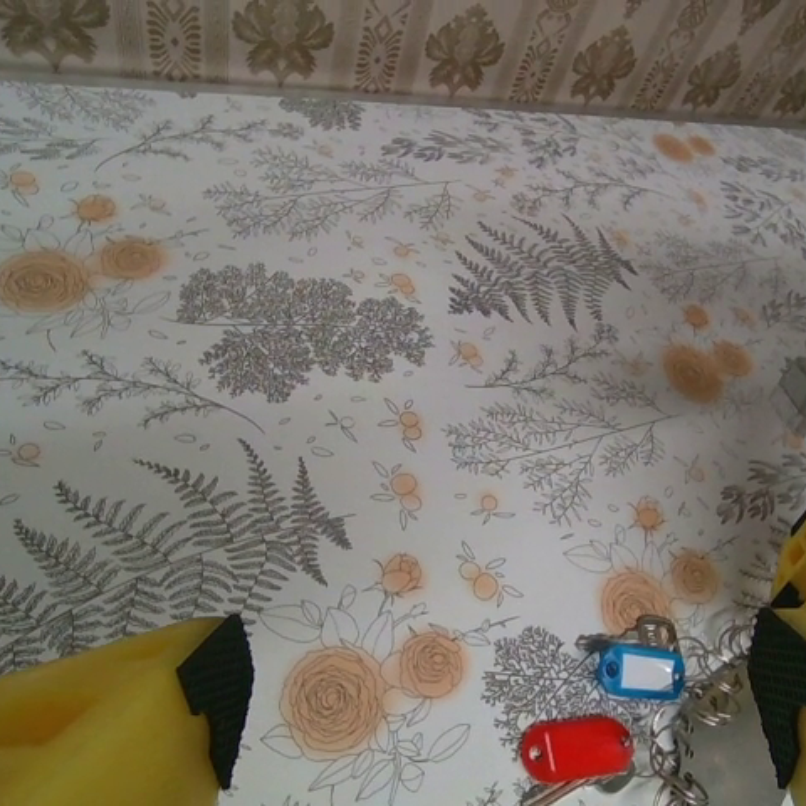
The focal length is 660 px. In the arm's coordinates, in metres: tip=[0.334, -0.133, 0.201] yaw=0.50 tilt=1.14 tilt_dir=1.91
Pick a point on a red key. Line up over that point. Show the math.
Red key: at (591, 746)
Spot straight below the gripper: (333, 800)
Gap right in the picture ≈ 0.102 m
Gap up in the picture ≈ 0.023 m
Picture right, in the arm's axes = (cos(yaw), sin(yaw)) = (cos(0.50), sin(0.50)) = (0.878, 0.479)
Picture up, in the arm's axes = (-sin(yaw), cos(yaw)) = (-0.479, 0.878)
Move = gap right × picture right + gap up × picture up = 0.102 × (0.878, 0.479) + 0.023 × (-0.479, 0.878) = (0.079, 0.069) m
New position = tip + move = (0.334, -0.133) + (0.079, 0.069) = (0.413, -0.064) m
Length of the move = √(0.079² + 0.069²) = 0.105 m
Already lined up (within 0.02 m)? 0.105 ≥ 0.02, so no
